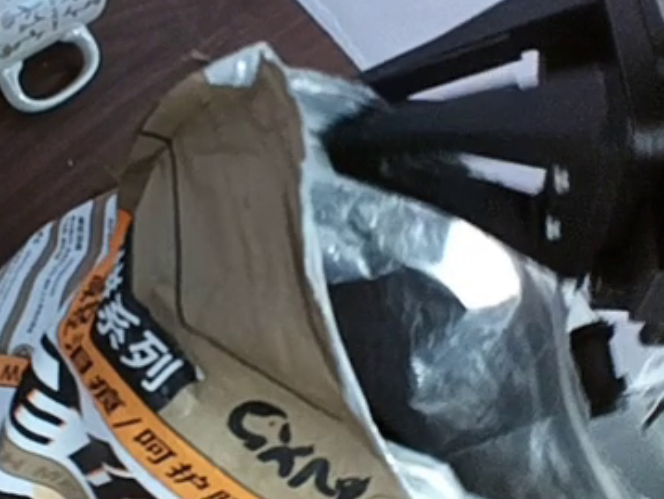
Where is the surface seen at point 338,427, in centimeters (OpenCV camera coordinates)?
(0.2, 4.0, 13.6)

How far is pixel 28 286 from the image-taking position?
0.227m

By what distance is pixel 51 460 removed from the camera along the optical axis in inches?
6.82

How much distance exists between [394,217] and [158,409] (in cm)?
9.1

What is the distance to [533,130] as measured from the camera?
131 millimetres

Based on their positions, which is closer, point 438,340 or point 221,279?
point 221,279

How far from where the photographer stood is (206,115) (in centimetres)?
13.7

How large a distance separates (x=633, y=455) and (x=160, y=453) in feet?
2.514

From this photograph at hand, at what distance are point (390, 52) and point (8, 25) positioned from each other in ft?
1.537

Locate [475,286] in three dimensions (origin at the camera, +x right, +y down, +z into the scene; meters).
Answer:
(0.048, 0.013, 0.205)

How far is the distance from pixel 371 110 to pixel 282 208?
0.059 metres

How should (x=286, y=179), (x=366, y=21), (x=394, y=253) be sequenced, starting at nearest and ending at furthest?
(x=286, y=179)
(x=394, y=253)
(x=366, y=21)

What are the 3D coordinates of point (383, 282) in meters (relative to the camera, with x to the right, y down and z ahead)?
(0.017, 0.011, 0.207)

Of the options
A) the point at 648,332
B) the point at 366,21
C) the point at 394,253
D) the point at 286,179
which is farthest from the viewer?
the point at 366,21

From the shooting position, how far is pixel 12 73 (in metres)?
0.389

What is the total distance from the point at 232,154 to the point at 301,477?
0.259 feet

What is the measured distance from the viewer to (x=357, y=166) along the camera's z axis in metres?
0.170

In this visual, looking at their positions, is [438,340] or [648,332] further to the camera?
[438,340]

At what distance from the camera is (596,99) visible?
126mm

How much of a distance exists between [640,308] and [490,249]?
0.215 feet

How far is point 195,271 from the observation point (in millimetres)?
129

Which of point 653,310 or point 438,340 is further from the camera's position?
point 438,340

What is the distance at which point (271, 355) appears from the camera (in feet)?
0.411
